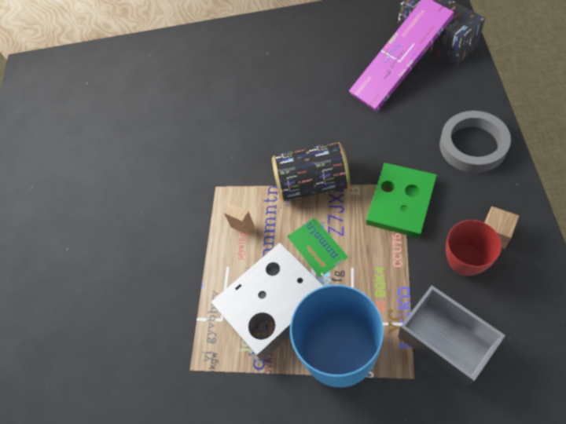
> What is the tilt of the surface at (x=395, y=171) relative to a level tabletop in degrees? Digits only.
0
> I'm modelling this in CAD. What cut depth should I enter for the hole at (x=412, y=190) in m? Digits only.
0.009
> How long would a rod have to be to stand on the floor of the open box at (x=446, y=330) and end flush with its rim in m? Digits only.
0.051
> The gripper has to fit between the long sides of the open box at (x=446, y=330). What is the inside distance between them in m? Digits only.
0.062
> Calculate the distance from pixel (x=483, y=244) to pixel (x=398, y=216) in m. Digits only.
0.125
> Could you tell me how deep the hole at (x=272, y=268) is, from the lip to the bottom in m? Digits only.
0.025
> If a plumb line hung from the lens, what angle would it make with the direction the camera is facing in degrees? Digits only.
29
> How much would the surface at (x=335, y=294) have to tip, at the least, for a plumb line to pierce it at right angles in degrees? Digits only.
88
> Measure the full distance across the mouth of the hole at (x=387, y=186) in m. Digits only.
0.021
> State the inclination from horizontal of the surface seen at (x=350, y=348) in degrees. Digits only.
0
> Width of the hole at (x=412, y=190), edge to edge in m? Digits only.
0.022
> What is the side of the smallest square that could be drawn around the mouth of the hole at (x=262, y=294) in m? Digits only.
0.013
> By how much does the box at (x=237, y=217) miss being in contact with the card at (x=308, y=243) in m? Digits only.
0.056
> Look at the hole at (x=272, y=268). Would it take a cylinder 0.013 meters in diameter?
yes
